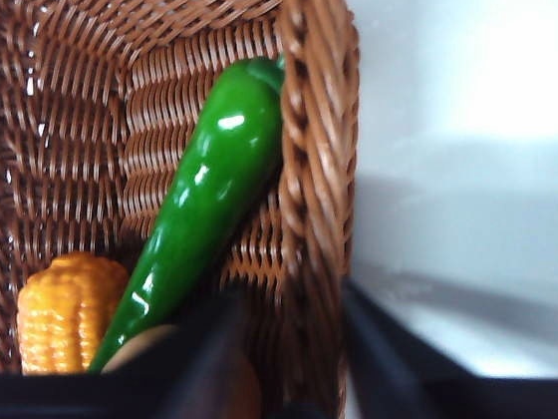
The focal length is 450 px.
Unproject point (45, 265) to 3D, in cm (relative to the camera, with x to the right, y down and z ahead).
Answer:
(-11.7, 2.8, 23.1)

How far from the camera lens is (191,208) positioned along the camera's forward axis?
6.49 inches

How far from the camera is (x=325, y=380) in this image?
0.302ft

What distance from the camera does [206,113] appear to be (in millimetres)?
158

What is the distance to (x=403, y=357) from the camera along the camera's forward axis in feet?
0.245

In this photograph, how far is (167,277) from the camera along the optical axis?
0.569 feet

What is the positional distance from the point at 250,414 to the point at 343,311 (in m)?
0.031

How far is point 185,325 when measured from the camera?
9.4 cm

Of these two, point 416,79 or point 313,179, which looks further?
point 416,79

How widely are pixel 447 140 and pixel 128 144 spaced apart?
0.166 metres

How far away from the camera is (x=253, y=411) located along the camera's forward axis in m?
0.088

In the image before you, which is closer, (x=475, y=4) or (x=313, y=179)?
(x=313, y=179)

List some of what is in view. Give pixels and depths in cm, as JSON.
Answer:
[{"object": "corn", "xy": [69, 308], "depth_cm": 19.8}, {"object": "green cucumber", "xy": [208, 194], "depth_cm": 16.1}, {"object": "brown wicker basket", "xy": [318, 114], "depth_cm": 10.9}]

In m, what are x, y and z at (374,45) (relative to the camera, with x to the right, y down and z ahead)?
(0.035, -0.061, 0.165)

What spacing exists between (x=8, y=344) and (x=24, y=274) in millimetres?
33

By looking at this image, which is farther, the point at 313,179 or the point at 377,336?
the point at 313,179

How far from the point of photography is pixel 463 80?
0.477 feet

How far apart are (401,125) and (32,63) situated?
183mm
